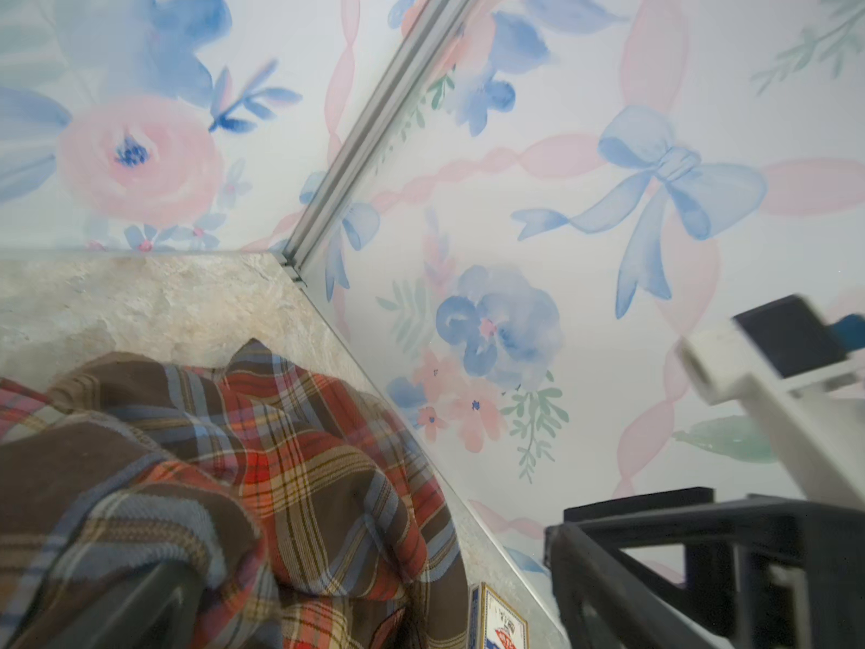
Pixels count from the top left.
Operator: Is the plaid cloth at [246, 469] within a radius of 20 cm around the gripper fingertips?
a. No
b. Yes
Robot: b.
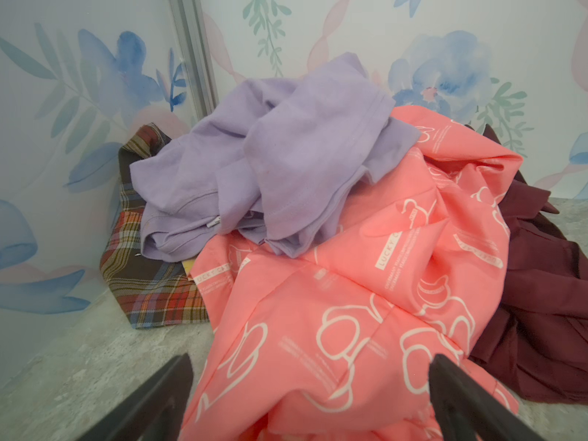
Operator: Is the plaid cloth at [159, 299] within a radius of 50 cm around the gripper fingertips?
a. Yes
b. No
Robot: a.
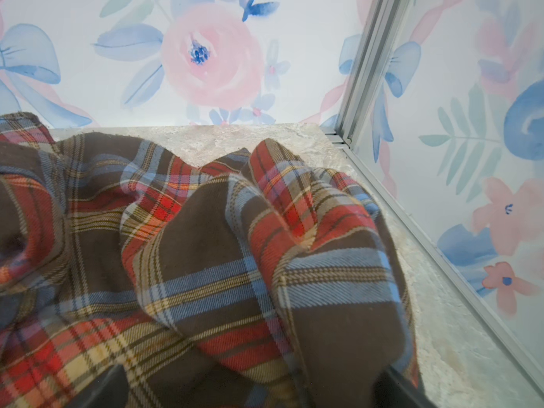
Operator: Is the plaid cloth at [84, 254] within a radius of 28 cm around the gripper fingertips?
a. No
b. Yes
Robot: b.
